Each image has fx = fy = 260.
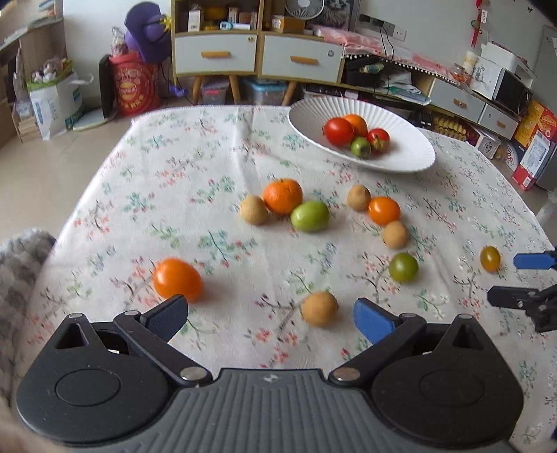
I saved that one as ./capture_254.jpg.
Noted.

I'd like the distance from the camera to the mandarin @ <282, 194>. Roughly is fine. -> About 23 centimetres.
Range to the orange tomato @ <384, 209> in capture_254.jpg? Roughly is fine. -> About 24 centimetres.
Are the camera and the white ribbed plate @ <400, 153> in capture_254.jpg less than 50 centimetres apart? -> Yep.
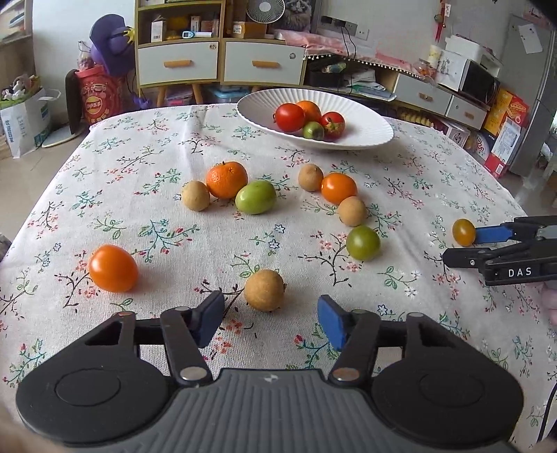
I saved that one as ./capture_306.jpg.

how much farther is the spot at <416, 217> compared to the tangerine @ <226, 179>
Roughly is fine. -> About 4 centimetres.
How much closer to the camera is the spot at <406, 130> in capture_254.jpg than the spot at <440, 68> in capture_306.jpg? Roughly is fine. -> 84 centimetres.
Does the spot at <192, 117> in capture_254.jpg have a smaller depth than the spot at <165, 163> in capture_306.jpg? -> Nope.
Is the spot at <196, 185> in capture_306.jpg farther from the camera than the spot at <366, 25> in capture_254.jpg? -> Nope.
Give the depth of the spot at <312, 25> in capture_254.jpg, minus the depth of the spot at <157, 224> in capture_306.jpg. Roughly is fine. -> 74 centimetres.
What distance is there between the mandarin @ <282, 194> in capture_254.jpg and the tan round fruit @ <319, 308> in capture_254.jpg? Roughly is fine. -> About 11 centimetres.
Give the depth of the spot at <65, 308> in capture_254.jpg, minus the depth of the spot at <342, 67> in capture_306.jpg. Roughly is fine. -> -85 centimetres.
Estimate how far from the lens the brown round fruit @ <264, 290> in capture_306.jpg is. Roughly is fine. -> About 15 centimetres.
